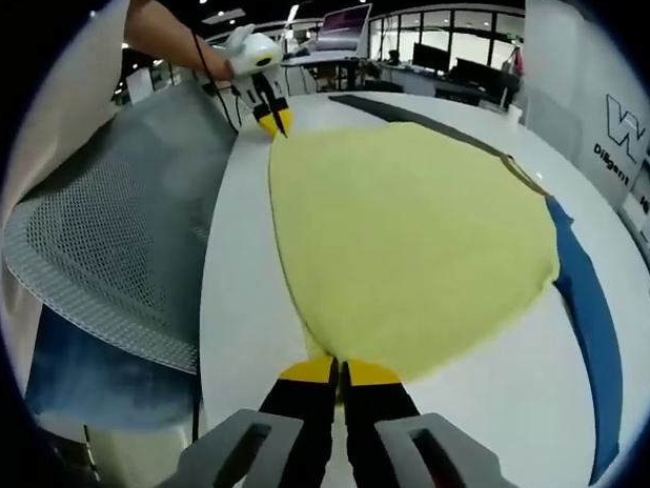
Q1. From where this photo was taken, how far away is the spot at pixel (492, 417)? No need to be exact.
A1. roughly 8 cm

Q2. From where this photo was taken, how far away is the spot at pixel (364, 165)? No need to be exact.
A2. roughly 25 cm

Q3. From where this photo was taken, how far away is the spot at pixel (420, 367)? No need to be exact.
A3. roughly 11 cm

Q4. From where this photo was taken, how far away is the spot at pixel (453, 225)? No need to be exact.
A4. roughly 18 cm

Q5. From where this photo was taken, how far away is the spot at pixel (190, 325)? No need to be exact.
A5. roughly 14 cm

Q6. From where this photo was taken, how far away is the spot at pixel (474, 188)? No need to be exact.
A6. roughly 22 cm

